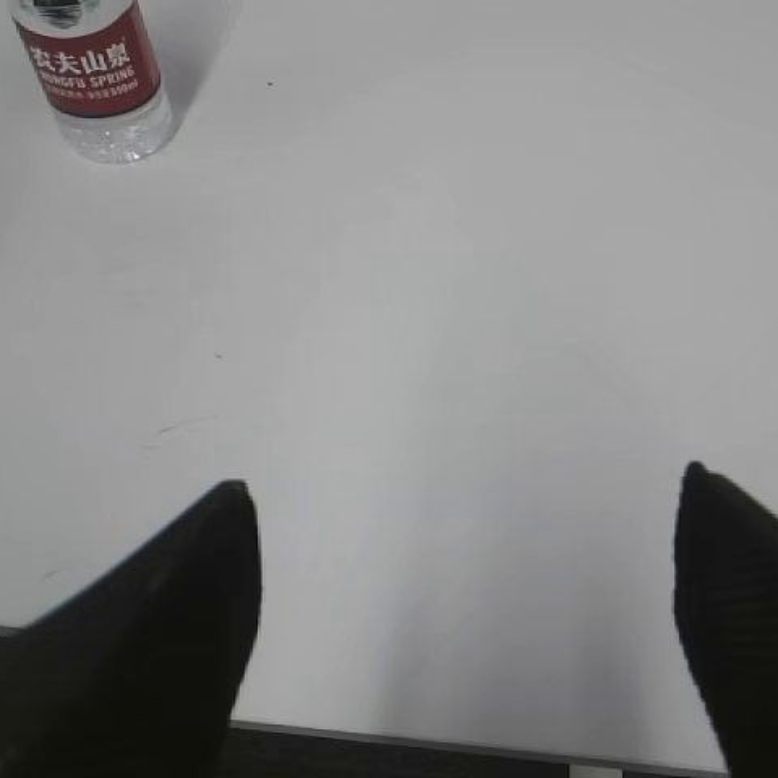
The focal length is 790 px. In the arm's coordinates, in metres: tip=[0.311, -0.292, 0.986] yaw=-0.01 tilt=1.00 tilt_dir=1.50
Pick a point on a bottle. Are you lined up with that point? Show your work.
Bottle: pixel (89, 49)
Going straight down, the gripper lands at: (411, 732)
Gap right in the image ≈ -0.173 m
Gap up in the image ≈ 0.311 m
Image right, in the arm's axes = (cos(yaw), sin(yaw)) = (cos(-0.01), sin(-0.01)) = (1.000, -0.010)
Image up, in the arm's axes = (-sin(yaw), cos(yaw)) = (0.010, 1.000)
Move = gap right × image right + gap up × image up = -0.173 × (1.000, -0.010) + 0.311 × (0.010, 1.000) = (-0.170, 0.313) m
Target = tip + move = (0.311, -0.292) + (-0.170, 0.313) = (0.141, 0.021) m
Length of the move = √((-0.170)² + 0.313²) = 0.356 m
Lined up (within 0.02 m)? 0.356 ≥ 0.02, so no
